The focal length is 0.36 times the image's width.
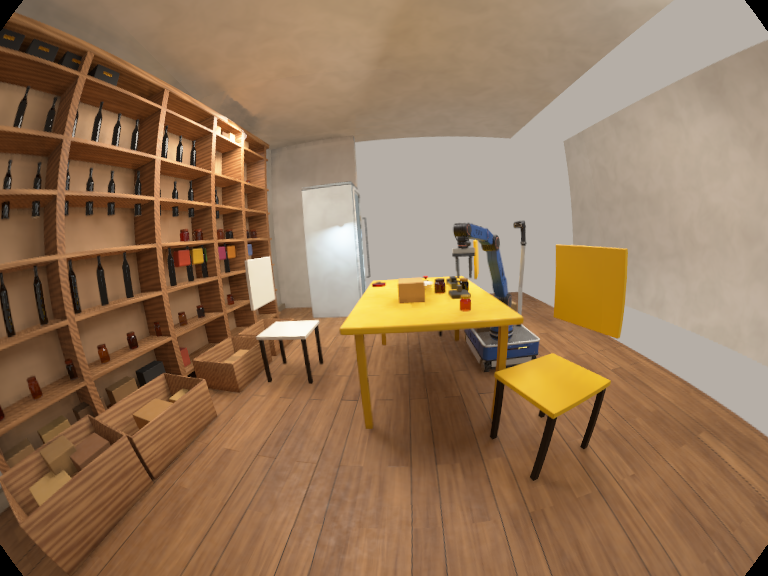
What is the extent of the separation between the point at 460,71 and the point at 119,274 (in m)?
4.071

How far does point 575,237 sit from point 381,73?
492.1cm

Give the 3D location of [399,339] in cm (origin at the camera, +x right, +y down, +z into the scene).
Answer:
(18.2, 60.3, 321.9)

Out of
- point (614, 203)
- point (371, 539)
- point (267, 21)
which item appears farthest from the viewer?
point (614, 203)

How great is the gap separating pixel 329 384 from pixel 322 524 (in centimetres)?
137.7

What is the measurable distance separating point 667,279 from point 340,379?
14.487ft

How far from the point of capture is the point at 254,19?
1.343m

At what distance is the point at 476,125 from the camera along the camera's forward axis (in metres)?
4.207

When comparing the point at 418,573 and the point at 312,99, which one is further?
the point at 312,99

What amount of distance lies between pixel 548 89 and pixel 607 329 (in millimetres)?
3464

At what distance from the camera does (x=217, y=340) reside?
2783mm

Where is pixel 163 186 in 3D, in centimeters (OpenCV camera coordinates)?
(-223.0, -102.6, 206.1)

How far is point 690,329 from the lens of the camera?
6.451 feet

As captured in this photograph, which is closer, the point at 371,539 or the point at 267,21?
the point at 371,539

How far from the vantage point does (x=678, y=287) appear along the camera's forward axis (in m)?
2.210

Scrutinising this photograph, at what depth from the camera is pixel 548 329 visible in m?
2.997

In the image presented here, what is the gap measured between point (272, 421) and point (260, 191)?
3.352m

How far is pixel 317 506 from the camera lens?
999 millimetres

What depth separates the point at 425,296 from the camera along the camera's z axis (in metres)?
2.062

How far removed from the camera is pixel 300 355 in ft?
9.481

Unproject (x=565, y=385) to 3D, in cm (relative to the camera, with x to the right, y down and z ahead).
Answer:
(87.3, 46.9, 108.4)

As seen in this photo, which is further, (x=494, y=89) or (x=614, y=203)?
(x=614, y=203)

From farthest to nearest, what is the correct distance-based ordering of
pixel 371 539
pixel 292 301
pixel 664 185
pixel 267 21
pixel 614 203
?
pixel 292 301 → pixel 614 203 → pixel 664 185 → pixel 267 21 → pixel 371 539
